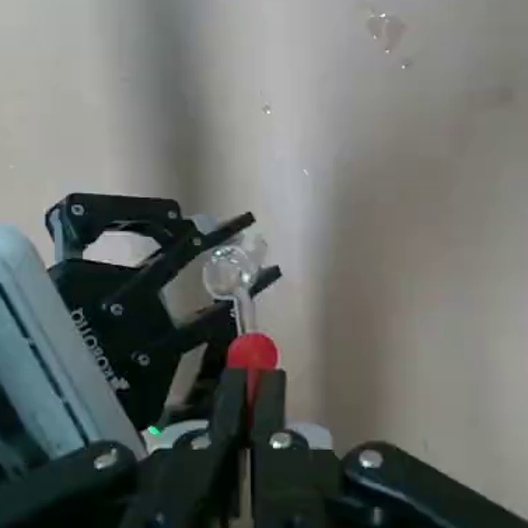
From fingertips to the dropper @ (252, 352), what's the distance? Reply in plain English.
That's about 0.013m.

